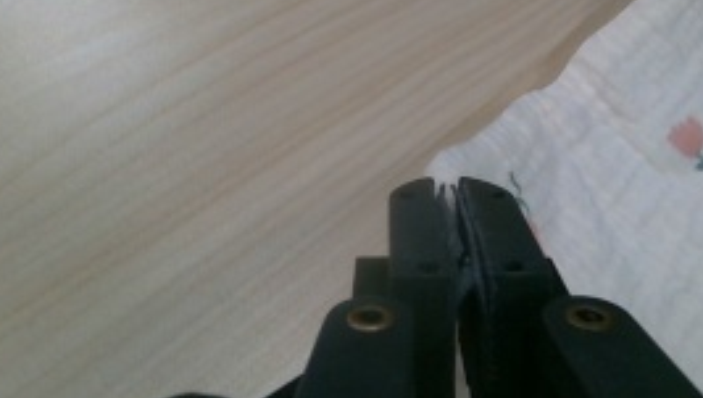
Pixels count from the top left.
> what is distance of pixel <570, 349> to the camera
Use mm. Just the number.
64
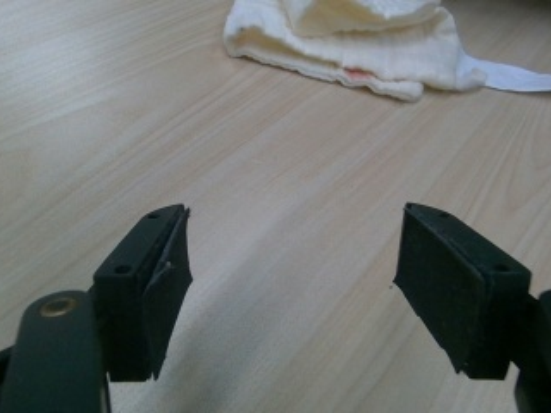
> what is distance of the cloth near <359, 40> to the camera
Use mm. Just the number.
242
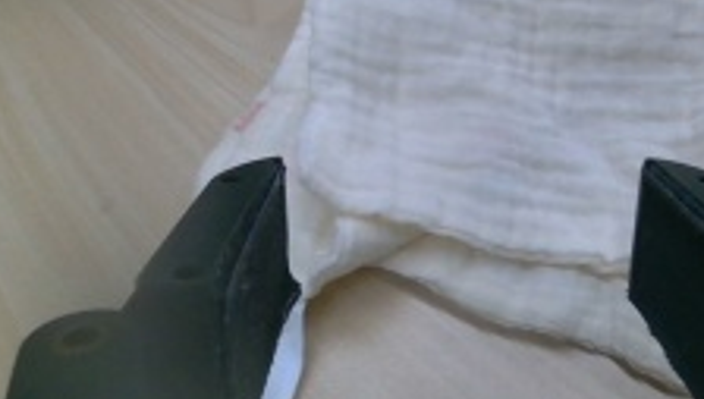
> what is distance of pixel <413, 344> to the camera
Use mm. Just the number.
186
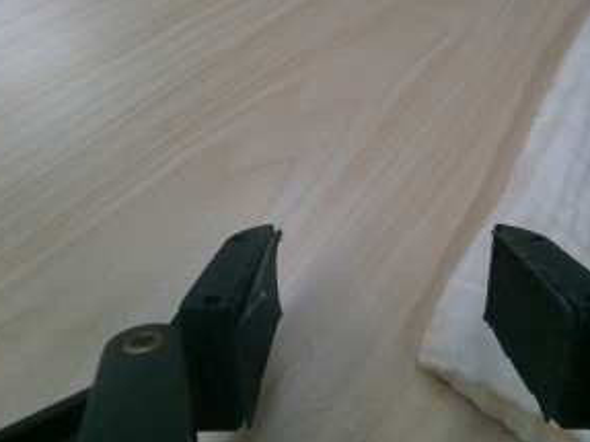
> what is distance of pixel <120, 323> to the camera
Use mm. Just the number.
129
